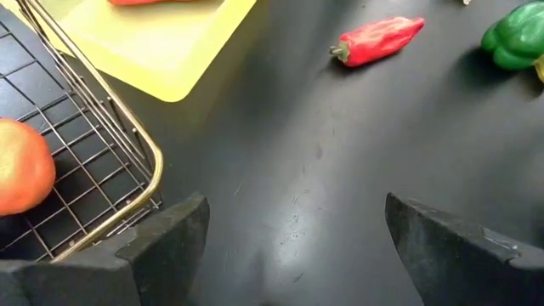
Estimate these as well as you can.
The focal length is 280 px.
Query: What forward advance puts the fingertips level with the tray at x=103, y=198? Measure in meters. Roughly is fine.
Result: It's 0.12 m.
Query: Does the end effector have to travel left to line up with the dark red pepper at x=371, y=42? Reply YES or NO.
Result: NO
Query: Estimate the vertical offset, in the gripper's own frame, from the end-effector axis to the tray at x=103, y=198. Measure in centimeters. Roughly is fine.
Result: The TCP, moving up or down in gripper coordinates to center on the tray at x=103, y=198, needs to go 7 cm down.
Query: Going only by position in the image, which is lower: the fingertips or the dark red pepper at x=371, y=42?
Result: In the image, the fingertips appear lower than the dark red pepper at x=371, y=42.
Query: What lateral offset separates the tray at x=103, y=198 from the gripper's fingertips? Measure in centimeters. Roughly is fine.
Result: That's 17 cm to the left.
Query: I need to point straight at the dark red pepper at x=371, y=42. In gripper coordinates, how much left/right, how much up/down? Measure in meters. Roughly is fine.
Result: It's 0.10 m to the right and 0.07 m up.
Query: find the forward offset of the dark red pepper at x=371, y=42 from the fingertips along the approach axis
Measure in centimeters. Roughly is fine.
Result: 25 cm forward.
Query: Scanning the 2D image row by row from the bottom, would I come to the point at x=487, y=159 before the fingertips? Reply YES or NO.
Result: NO.
